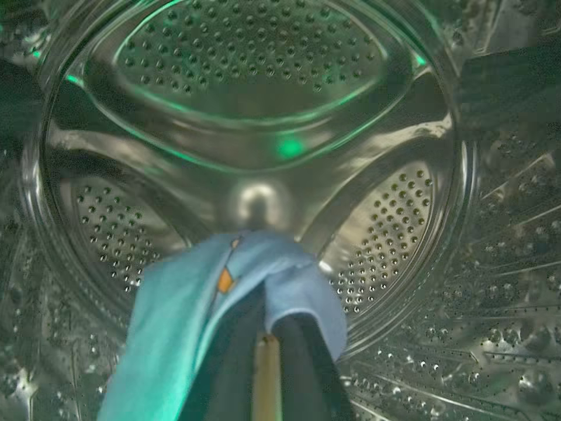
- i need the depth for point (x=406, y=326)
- Approx. 33.7 cm.
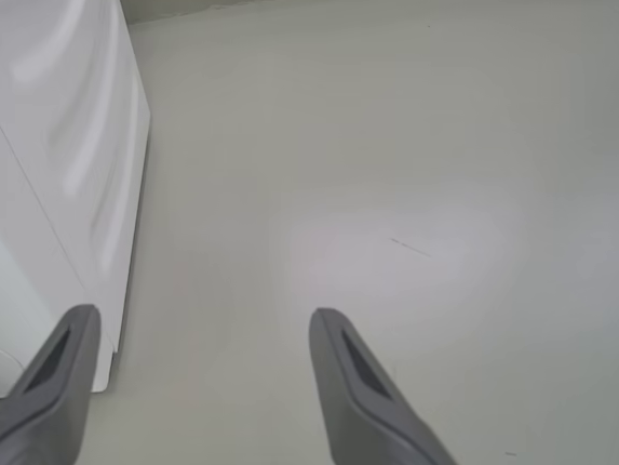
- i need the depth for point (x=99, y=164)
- Approx. 44.5 cm.
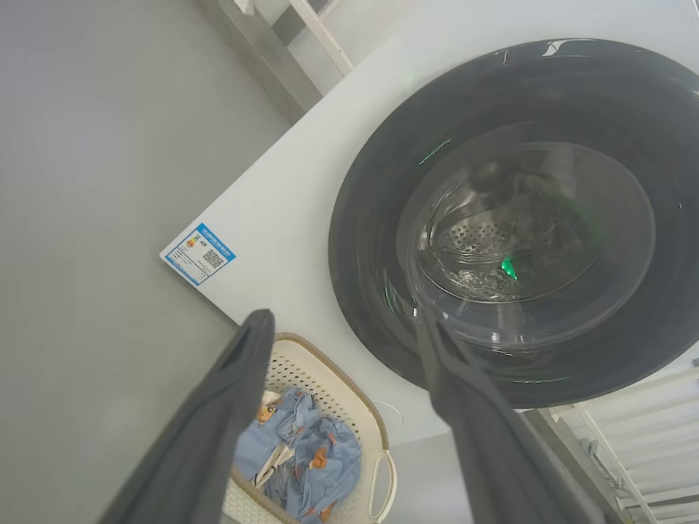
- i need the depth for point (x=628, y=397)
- Approx. 157.0 cm.
